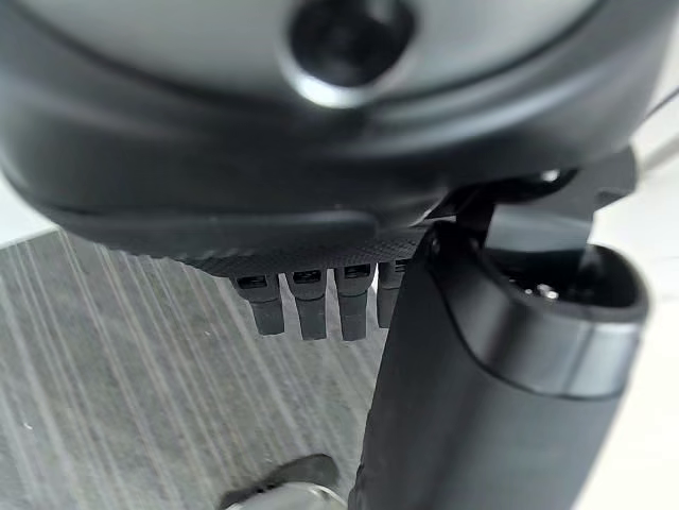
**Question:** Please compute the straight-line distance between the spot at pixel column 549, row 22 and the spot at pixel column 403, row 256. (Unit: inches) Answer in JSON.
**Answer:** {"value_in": 2.6}

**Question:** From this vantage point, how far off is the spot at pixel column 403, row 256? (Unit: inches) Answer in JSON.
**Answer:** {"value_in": 3.9}

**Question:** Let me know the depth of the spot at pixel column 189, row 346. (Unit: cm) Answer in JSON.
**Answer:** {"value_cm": 58.2}

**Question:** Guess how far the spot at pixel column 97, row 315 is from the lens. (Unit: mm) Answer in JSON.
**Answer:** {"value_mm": 588}

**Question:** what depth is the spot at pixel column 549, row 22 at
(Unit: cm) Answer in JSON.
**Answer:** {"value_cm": 4.3}

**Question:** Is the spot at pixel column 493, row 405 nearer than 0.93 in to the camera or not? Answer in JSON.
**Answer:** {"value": false}

